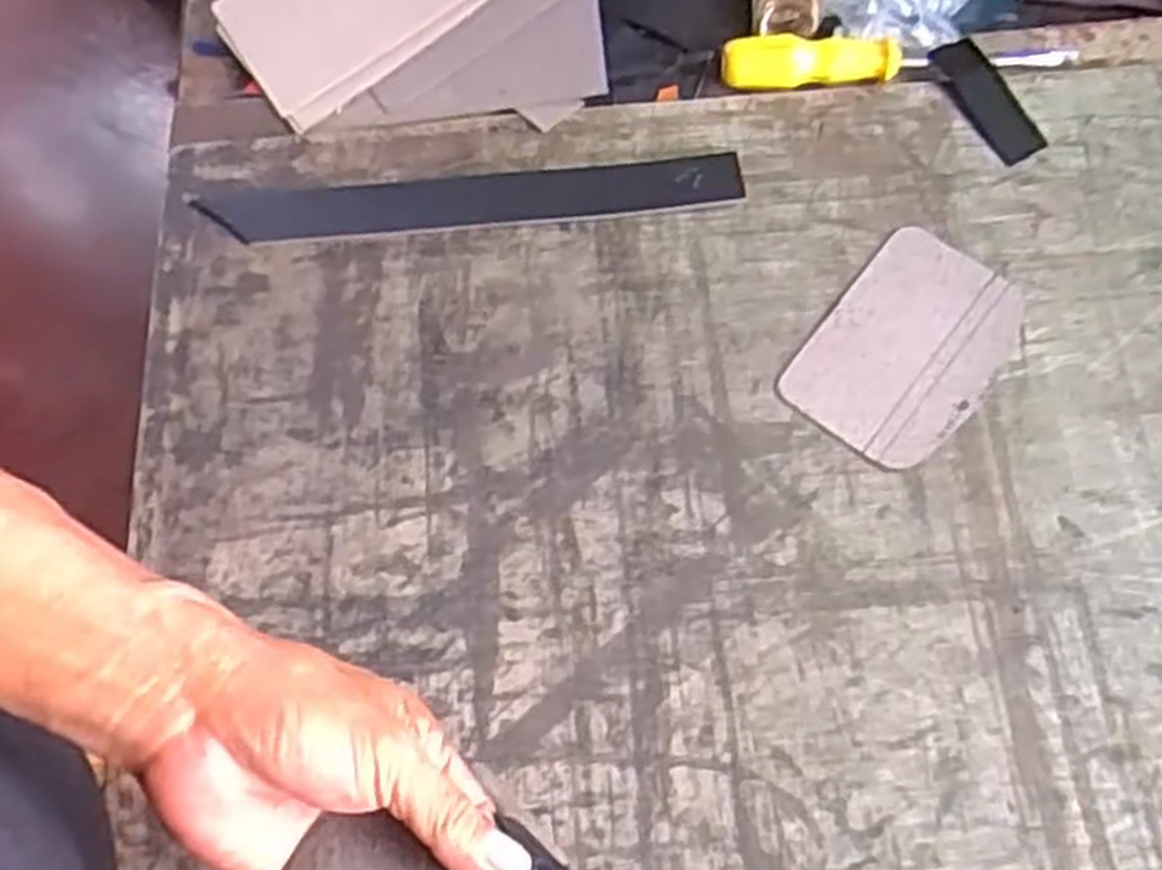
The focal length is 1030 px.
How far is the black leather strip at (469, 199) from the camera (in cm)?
56.7
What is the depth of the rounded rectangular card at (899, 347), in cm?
52.5
